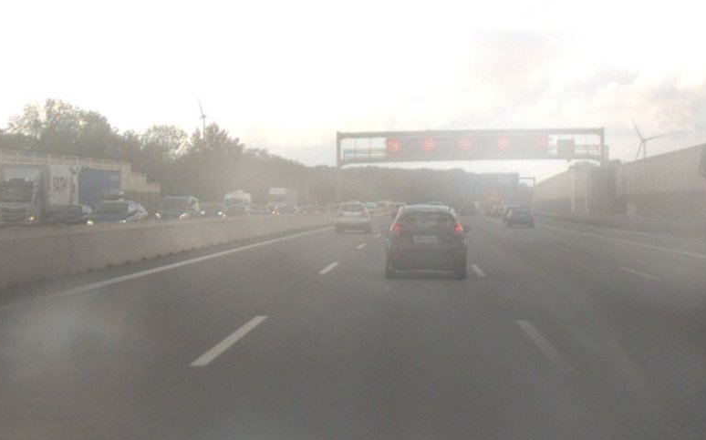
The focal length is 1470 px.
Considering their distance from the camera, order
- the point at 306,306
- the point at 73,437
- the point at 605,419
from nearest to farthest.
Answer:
the point at 73,437 → the point at 605,419 → the point at 306,306

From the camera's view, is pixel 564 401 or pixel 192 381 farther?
pixel 192 381

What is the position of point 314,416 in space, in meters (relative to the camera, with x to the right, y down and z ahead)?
(-0.28, 1.36, 10.68)

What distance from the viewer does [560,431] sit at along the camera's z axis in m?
9.91

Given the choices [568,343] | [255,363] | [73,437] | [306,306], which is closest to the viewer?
[73,437]

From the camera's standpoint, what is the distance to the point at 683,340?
16568 mm

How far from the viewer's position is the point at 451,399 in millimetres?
11435

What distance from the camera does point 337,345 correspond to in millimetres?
15736

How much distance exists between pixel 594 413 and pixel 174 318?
9.66 m

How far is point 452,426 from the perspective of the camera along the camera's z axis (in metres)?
9.98

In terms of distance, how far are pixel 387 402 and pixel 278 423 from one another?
1.29m

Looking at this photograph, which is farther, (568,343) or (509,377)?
(568,343)

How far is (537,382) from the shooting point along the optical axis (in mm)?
12473

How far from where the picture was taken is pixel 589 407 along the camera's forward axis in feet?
36.1

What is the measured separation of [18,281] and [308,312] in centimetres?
730

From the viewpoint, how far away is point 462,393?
12.0m

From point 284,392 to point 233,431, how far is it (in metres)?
2.03

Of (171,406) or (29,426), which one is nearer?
(29,426)

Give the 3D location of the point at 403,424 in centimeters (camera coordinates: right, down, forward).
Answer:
(35, 134, 1018)

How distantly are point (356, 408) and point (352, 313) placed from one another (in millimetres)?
9328

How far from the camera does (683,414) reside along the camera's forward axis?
415 inches

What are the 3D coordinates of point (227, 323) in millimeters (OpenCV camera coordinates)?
(-1558, 1229, 18487)

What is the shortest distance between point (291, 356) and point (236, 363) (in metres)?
0.62
